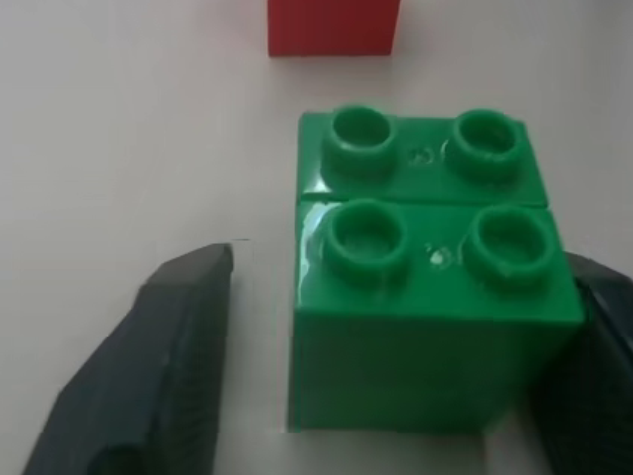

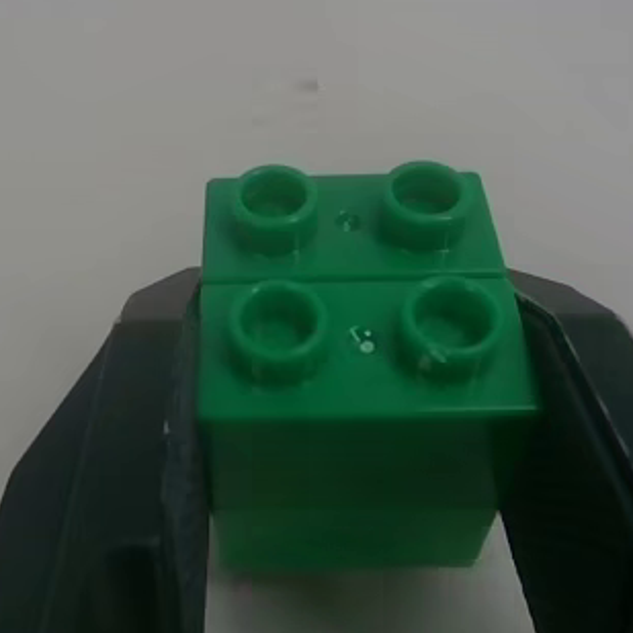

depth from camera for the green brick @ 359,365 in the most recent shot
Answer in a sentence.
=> The z-distance from the camera to the green brick @ 359,365 in the most recent shot is 2.9 inches.
